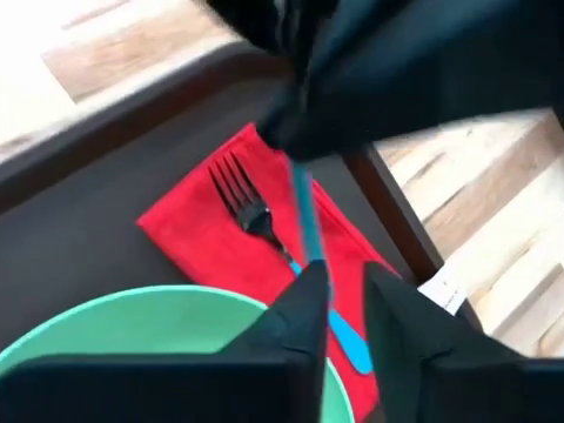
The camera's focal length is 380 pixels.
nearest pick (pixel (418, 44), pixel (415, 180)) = pixel (418, 44)
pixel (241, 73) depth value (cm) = 28.6
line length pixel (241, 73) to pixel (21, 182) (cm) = 15.9
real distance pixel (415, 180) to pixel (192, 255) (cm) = 19.8
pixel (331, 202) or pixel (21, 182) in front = pixel (21, 182)
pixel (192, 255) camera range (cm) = 27.3
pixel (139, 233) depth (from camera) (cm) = 26.9
